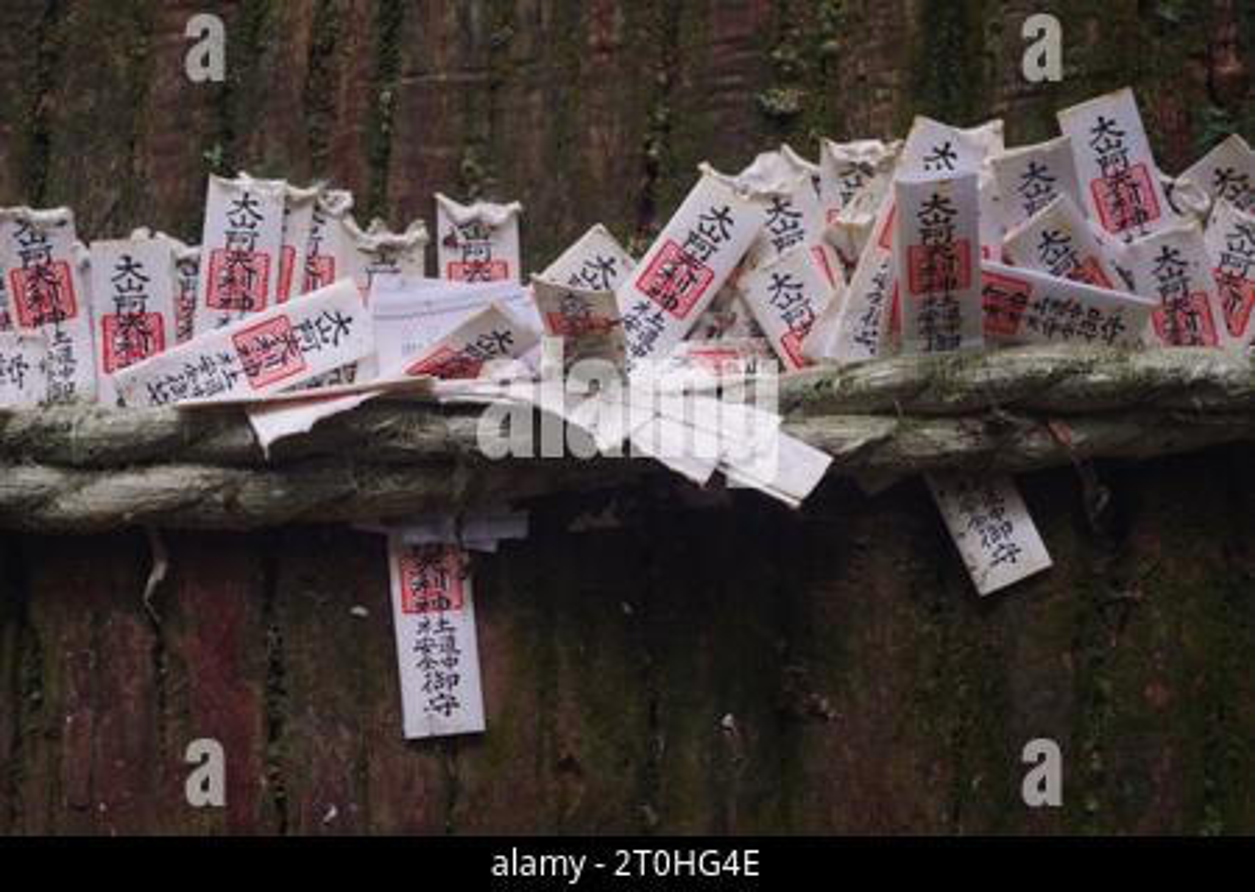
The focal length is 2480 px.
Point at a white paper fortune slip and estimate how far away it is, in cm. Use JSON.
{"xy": [257, 352], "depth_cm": 120.3}
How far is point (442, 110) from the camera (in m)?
1.237
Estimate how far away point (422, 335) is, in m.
1.204
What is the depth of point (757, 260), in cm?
122.1
